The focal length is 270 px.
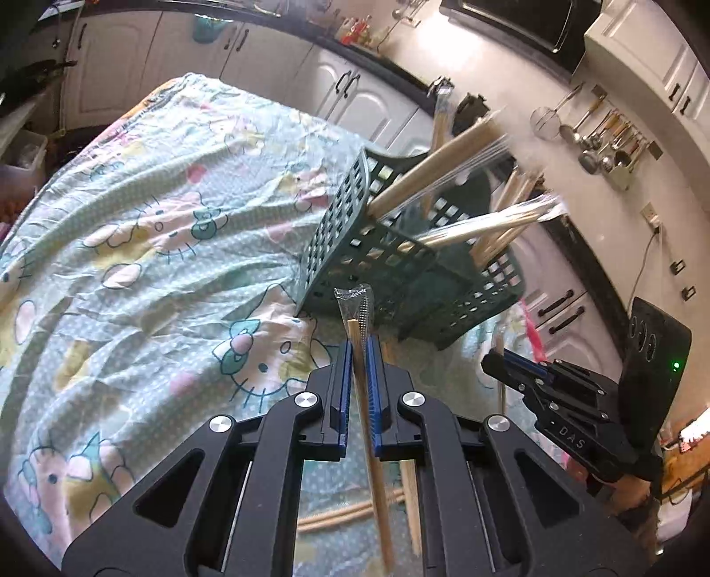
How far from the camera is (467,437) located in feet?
0.210

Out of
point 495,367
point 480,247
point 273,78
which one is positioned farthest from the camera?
point 273,78

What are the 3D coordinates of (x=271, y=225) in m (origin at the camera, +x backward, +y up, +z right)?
(-0.260, 0.057, -0.083)

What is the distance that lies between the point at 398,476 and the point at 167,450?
16.5cm

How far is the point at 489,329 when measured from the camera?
36.3cm

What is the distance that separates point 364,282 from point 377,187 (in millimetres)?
80

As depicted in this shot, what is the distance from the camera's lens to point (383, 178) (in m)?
0.209

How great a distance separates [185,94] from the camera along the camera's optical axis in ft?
1.044

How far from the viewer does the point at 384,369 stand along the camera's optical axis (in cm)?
9.5

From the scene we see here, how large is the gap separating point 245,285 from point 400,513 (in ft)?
0.719

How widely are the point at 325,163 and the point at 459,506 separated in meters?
0.427

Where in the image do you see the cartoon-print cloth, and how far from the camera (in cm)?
(155, 249), 17.6 cm

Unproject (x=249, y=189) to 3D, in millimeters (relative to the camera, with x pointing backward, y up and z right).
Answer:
(-273, 102, -115)

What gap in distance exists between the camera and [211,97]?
1.148 ft

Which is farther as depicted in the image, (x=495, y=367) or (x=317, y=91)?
(x=317, y=91)

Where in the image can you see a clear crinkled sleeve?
(357, 320)

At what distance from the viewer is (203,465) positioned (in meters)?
0.047

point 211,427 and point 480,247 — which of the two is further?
point 480,247

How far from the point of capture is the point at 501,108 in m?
1.006
